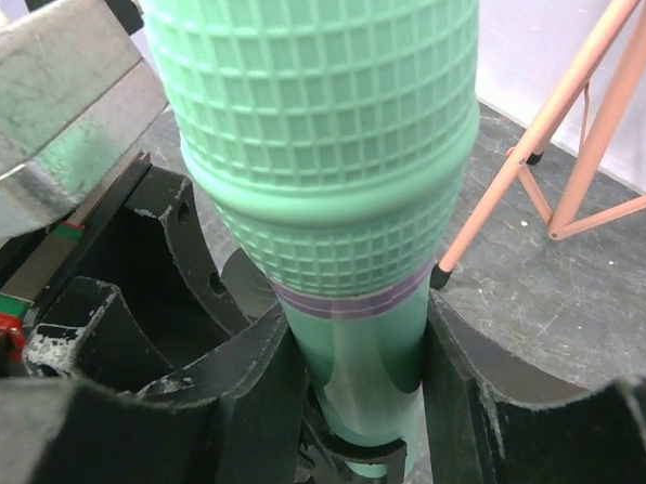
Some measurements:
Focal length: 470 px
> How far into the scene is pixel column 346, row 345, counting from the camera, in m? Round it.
0.10 m
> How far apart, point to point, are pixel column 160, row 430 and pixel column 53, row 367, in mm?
71 mm
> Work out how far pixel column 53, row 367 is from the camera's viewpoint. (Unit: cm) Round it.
10 cm
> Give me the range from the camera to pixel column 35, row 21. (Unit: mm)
75 mm
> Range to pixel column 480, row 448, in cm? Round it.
6 cm
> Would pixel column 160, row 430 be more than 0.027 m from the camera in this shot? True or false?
True
